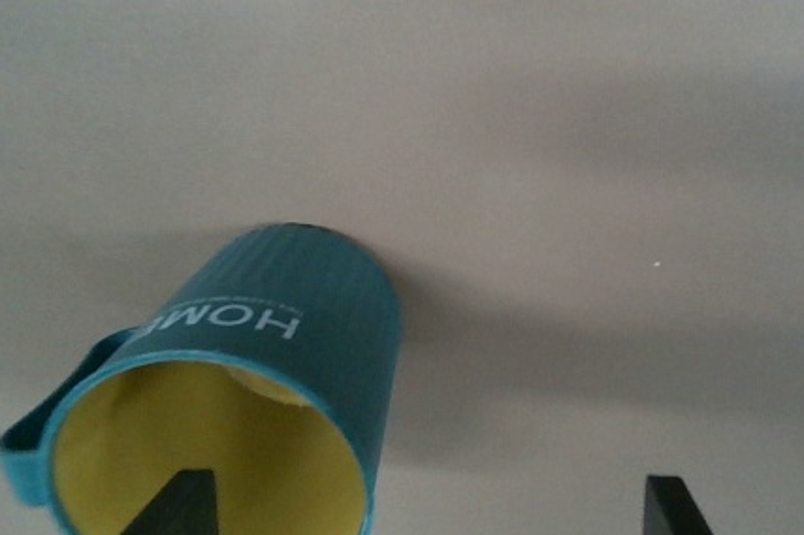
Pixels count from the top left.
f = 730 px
With a tolerance of 40 millimeters, is the gripper pointed at the cup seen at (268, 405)? (Y/N) N.
